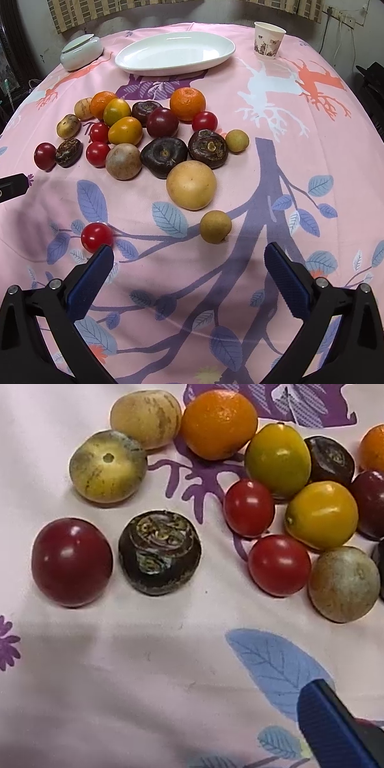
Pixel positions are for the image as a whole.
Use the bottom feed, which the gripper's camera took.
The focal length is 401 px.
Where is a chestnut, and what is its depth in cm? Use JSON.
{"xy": [159, 552], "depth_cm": 18.8}
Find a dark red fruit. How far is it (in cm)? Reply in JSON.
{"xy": [71, 561], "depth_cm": 17.1}
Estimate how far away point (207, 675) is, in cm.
18.5
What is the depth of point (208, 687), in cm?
18.3
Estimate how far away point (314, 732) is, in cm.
9.5
